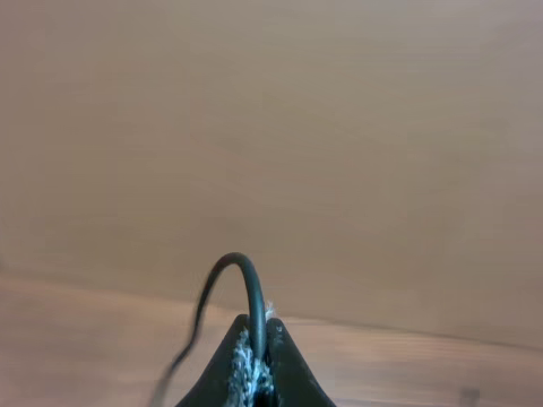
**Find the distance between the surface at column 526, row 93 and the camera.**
0.491 metres

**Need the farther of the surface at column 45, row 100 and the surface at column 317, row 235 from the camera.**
the surface at column 317, row 235

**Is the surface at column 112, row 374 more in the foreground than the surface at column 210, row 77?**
no

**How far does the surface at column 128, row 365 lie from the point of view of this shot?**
0.639 metres

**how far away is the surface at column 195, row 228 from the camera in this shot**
0.645 metres

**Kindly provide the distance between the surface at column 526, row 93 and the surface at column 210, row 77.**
0.419 metres

